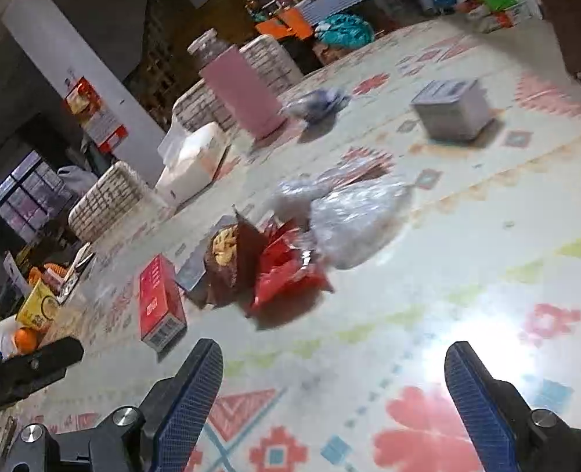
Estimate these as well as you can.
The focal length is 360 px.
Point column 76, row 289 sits 767 millimeters from the camera.
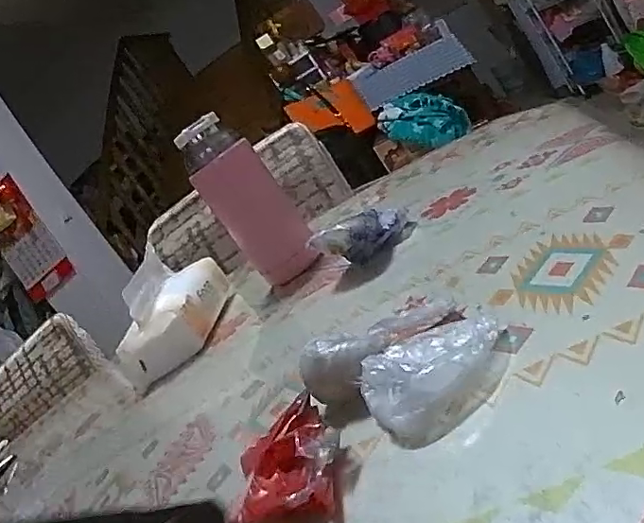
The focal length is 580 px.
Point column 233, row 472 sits 320 millimeters from the camera.
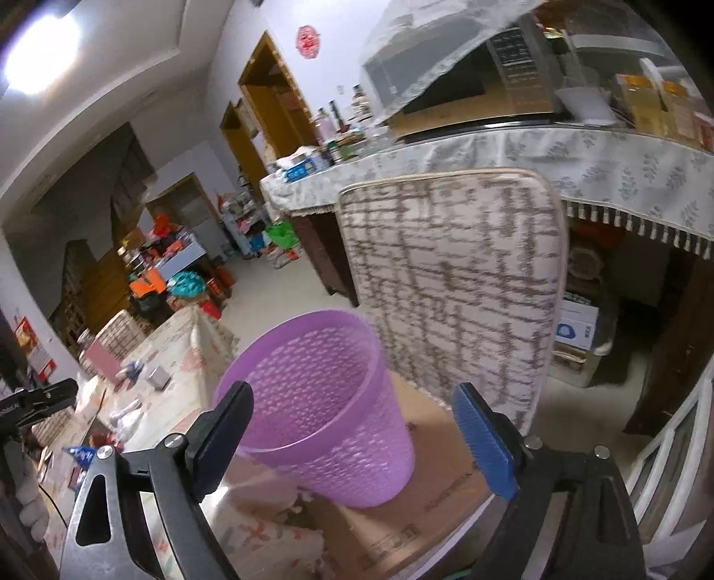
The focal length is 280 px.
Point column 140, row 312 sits 2384 millimeters from the camera.
